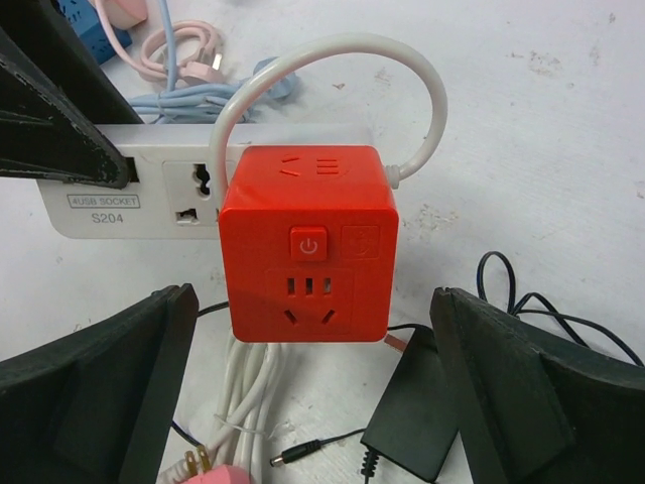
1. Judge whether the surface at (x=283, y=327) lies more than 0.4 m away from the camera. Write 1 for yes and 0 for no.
0
